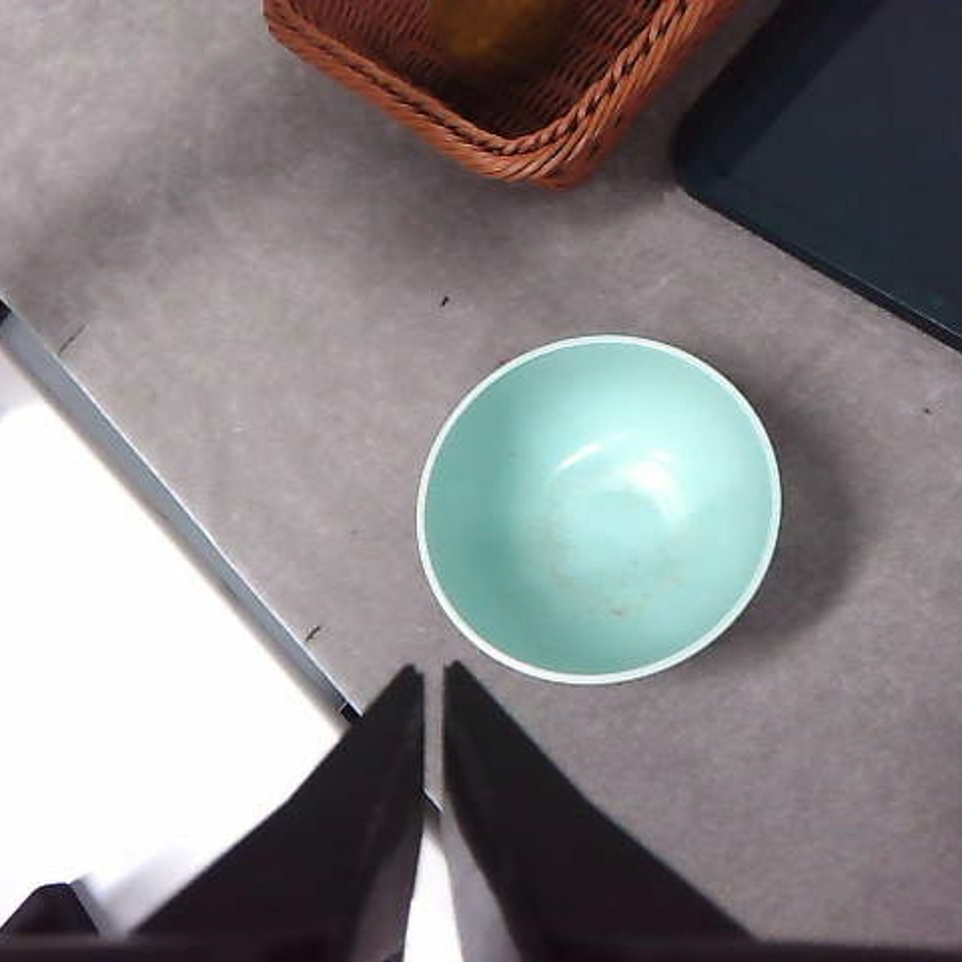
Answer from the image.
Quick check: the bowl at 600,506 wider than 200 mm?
nope
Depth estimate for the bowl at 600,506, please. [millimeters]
The bowl at 600,506 sits about 347 mm away.
